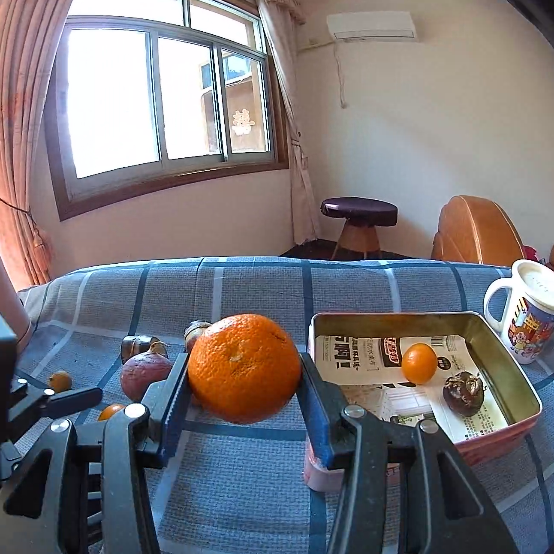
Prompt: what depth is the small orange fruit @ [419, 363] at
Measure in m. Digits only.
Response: 0.19

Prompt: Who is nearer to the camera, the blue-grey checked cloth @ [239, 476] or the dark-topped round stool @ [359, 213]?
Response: blue-grey checked cloth

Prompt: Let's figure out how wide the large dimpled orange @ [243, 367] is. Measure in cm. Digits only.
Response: 5

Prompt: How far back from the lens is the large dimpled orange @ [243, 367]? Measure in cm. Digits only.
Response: 9

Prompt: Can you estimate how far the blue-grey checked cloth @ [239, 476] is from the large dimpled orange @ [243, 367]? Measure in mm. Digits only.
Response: 117

